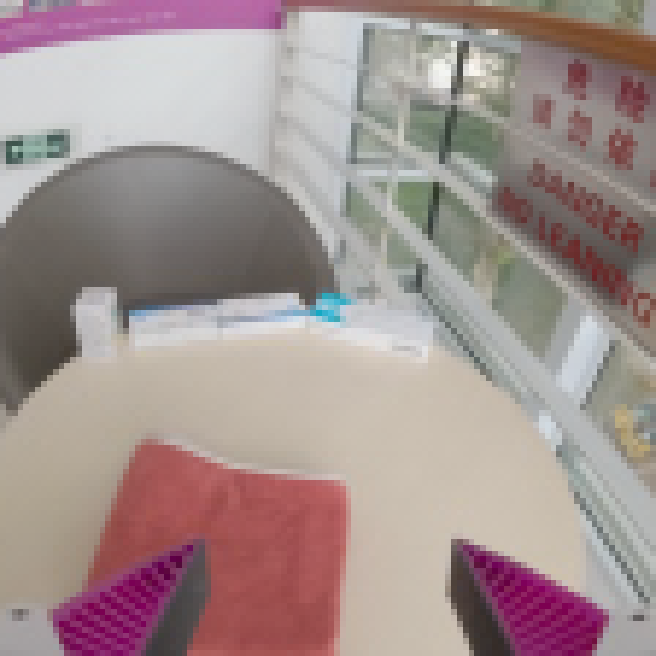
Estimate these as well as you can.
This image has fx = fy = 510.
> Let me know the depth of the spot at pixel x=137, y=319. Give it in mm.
~615 mm.
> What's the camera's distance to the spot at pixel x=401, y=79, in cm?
~105.0 cm.
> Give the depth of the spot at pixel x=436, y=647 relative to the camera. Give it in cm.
~32.9 cm.
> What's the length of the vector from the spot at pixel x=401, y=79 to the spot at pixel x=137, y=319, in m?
~0.807 m.
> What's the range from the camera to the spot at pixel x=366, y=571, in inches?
~15.1 in.
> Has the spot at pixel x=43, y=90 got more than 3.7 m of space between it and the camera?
Nope.
